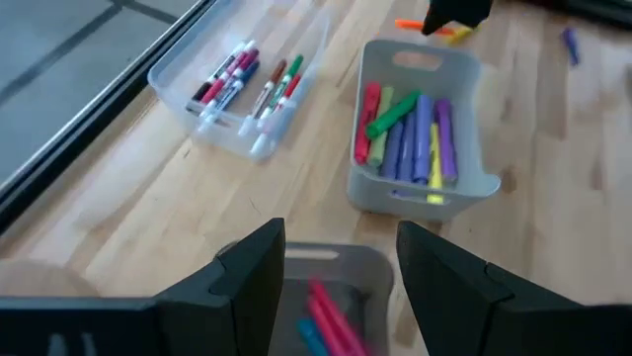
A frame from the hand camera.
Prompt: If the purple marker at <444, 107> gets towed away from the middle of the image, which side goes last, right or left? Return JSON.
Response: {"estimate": "left"}

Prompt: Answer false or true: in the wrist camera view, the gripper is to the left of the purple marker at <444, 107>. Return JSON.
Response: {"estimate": "true"}

